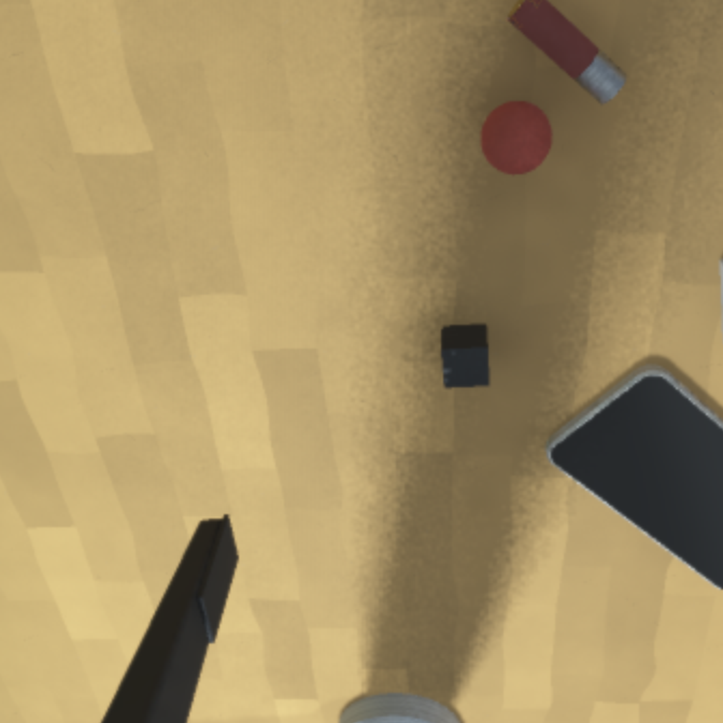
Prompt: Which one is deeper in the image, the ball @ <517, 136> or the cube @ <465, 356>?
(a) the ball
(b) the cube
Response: b

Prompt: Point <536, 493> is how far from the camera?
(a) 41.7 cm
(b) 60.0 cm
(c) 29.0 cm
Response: a

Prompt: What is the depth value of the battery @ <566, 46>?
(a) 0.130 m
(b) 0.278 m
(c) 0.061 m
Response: b

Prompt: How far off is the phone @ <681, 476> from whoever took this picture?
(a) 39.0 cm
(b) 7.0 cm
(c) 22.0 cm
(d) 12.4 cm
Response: a

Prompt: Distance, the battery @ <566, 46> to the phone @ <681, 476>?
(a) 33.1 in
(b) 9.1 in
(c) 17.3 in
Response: b

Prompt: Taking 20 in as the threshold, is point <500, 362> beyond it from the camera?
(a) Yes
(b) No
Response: b

